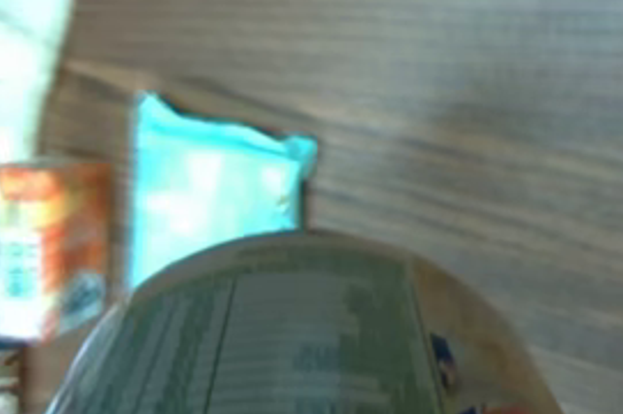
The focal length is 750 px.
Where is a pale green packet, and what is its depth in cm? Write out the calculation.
Position in the image: (217, 173)
Edge pixels: (133, 190), (298, 198)
Span in the image = sqrt((298 - 133)^2 + (198 - 190)^2) = 165 px
Real span: about 7.3 cm
Depth = focal length * real span / span in the image = 750 * 7.3 / 165 = 33.2 cm
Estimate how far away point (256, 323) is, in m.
0.082
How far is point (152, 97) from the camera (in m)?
0.324
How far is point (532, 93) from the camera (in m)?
0.302
